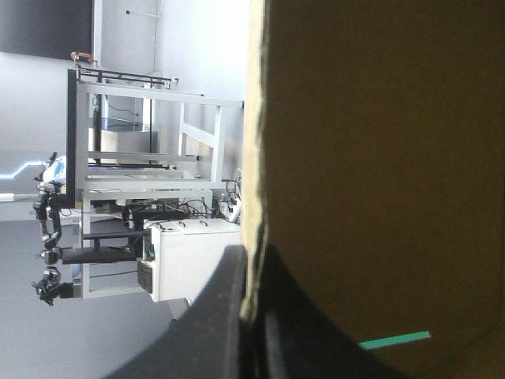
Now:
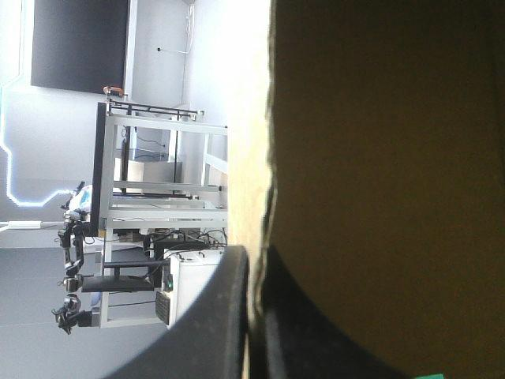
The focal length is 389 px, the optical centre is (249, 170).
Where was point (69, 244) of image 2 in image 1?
[45, 216]
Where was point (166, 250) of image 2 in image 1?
[145, 221]
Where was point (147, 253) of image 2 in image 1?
[127, 224]
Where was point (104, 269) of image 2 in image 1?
[83, 241]
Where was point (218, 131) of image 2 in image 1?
[195, 99]
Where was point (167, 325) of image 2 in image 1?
[151, 294]
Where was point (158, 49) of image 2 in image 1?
[128, 12]
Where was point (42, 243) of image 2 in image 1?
[16, 216]
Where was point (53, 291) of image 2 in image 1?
[31, 264]
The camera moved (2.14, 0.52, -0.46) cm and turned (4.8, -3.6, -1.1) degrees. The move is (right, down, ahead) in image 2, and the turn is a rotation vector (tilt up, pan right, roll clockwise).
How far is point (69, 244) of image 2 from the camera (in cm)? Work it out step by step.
Match in image 1: (45, 216)
Lens distortion: small
With the camera's turn undone = (45, 216) rotated by (-4.8, 3.6, 1.1) degrees = (72, 244)
Disparity in x = 72 − 69 = 3 px, too small to triangulate
Depth by eye ≈ 267.3 cm
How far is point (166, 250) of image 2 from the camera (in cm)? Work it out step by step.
Match in image 1: (145, 221)
Lens distortion: small
With the camera's turn undone = (145, 221) rotated by (-4.8, 3.6, 1.1) degrees = (168, 252)
Disparity in x = 168 − 166 = 2 px, too small to triangulate
Depth by eye ≈ 288.8 cm
